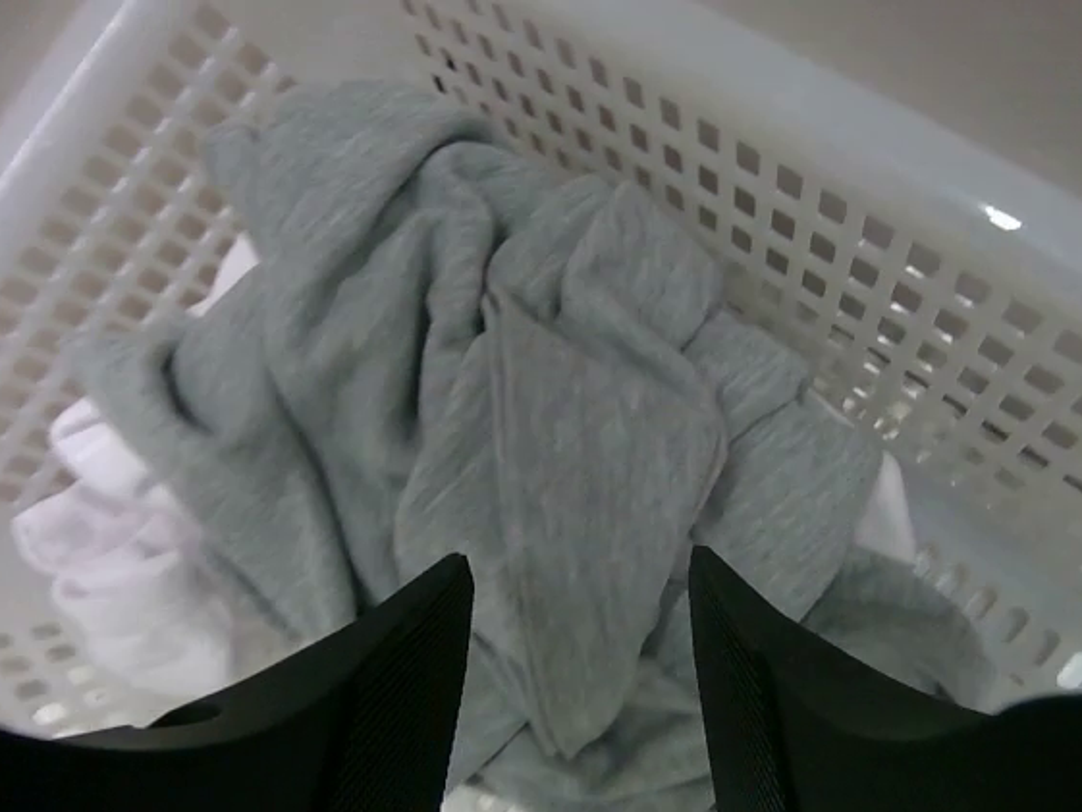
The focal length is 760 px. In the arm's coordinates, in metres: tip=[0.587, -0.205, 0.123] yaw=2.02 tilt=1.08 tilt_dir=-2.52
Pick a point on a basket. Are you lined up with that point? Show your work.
Basket: at (1013, 336)
Where the gripper would land if lowered straight down: (635, 576)
Offset right in the image: about 0.084 m
Offset up in the image: about 0.043 m
Image right, in the arm's axes = (cos(yaw), sin(yaw)) = (cos(2.02), sin(2.02)) = (-0.434, 0.901)
Image up, in the arm's axes = (-sin(yaw), cos(yaw)) = (-0.901, -0.434)
Move = offset right * image right + offset up * image up = 0.084 * (-0.434, 0.901) + 0.043 * (-0.901, -0.434) = (-0.075, 0.057) m
New position = tip + move = (0.587, -0.205) + (-0.075, 0.057) = (0.512, -0.148) m
Length of the move = sqrt((-0.075)^2 + 0.057^2) = 0.094 m
Lined up (within 0.02 m)? 0.094 >= 0.02, so no
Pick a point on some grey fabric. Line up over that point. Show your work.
Grey fabric: at (431, 259)
Where the gripper would land if lowered straight down: (635, 576)
Offset right in the image: about -0.044 m
Offset up in the image: about 0.079 m
Image right, in the arm's axes = (cos(yaw), sin(yaw)) = (cos(2.02), sin(2.02)) = (-0.434, 0.901)
Image up, in the arm's axes = (-sin(yaw), cos(yaw)) = (-0.901, -0.434)
Move = offset right * image right + offset up * image up = -0.044 * (-0.434, 0.901) + 0.079 * (-0.901, -0.434) = (-0.052, -0.074) m
New position = tip + move = (0.587, -0.205) + (-0.052, -0.074) = (0.535, -0.279) m
Length of the move = sqrt((-0.052)^2 + (-0.074)^2) = 0.090 m
Lined up to begin with (within 0.02 m)? 0.090 >= 0.02, so no
